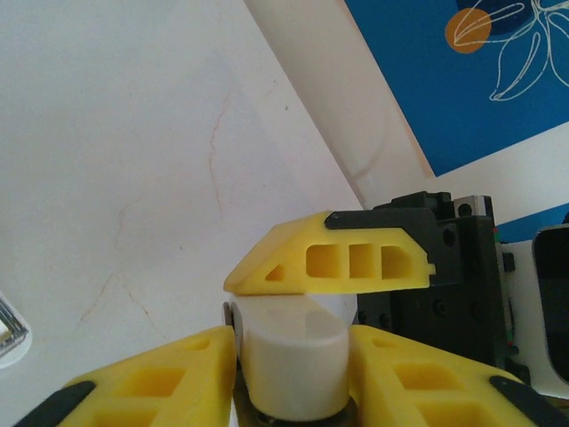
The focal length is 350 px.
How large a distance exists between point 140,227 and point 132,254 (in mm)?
24

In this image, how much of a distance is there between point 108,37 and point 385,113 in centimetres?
44.6

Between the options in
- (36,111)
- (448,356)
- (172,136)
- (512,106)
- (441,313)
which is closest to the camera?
(448,356)

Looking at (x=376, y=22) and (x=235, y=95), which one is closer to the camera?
(x=235, y=95)

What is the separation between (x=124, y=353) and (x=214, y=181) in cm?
18.2

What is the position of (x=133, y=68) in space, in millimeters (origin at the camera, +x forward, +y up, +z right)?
(327, 137, -143)

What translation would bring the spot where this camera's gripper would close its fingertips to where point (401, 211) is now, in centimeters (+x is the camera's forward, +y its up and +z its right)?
(2.2, 3.5, 3.7)

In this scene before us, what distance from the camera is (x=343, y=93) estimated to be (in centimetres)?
62.3

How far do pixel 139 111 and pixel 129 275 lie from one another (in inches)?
5.96

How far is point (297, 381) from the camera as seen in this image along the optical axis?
7.0 cm

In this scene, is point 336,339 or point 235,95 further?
point 235,95

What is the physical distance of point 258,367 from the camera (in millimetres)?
74

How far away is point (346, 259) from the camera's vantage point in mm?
110

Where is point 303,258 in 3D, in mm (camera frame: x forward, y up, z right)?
(108, -14, 6)

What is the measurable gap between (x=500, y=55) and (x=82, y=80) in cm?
55.5

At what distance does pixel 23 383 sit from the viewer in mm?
184

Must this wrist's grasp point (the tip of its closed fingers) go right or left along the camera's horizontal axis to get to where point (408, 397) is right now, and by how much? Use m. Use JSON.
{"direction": "right", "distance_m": 0.019}

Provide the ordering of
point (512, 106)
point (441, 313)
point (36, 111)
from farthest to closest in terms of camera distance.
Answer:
point (512, 106) → point (36, 111) → point (441, 313)

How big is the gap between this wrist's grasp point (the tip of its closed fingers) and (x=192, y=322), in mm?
204

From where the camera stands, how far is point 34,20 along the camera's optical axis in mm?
266

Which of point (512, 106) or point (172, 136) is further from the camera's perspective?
point (512, 106)

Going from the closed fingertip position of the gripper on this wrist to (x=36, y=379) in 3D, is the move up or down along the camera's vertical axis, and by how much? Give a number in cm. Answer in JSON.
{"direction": "down", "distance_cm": 5.6}

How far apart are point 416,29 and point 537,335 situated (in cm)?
55.0

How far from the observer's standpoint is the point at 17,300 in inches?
7.66

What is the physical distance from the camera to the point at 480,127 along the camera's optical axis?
0.563 m

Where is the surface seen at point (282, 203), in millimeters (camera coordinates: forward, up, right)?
(438, 12, -3)

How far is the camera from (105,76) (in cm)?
29.8
